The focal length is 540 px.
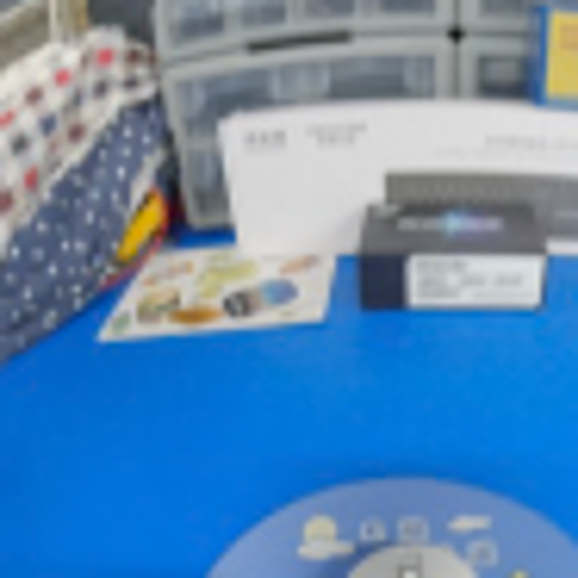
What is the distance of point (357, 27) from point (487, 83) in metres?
0.13

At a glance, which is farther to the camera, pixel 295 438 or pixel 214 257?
pixel 214 257

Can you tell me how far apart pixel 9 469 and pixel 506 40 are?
535 mm

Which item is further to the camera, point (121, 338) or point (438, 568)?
point (121, 338)

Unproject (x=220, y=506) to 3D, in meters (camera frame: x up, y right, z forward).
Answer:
(-0.119, -0.043, 0.290)

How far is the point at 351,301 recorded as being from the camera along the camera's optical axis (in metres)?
0.44

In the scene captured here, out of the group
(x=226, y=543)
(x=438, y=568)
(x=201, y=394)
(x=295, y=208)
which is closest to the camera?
(x=438, y=568)

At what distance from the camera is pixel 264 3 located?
46.7 cm

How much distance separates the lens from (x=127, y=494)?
31.1cm

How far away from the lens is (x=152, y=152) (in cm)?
54.5

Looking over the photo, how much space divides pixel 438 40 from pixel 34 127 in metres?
0.38

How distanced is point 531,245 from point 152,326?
0.32 m

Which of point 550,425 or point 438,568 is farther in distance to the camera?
point 550,425

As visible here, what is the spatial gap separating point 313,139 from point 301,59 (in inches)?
3.77

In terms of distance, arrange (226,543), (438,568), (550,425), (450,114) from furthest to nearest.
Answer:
(450,114)
(550,425)
(226,543)
(438,568)

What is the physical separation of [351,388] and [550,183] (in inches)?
9.86

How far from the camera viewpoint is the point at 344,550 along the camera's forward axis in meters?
0.25

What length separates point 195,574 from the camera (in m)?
0.25

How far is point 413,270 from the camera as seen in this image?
1.306ft

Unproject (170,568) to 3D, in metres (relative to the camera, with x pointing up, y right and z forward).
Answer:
(-0.142, -0.071, 0.260)

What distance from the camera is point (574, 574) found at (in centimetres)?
20.2

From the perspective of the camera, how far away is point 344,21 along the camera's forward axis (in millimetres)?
461

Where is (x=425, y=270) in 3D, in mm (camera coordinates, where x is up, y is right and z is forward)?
(15, 100, 396)
